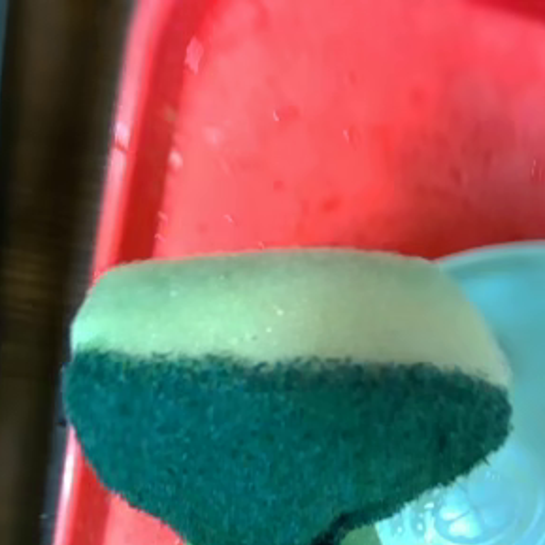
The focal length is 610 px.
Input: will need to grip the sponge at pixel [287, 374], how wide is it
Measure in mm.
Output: Approximately 49 millimeters.
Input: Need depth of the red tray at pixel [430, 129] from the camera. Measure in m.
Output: Approximately 0.166 meters.
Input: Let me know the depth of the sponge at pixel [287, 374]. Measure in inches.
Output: Approximately 2.7 inches.
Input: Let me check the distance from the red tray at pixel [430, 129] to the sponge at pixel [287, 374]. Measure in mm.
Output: Approximately 123 millimeters.
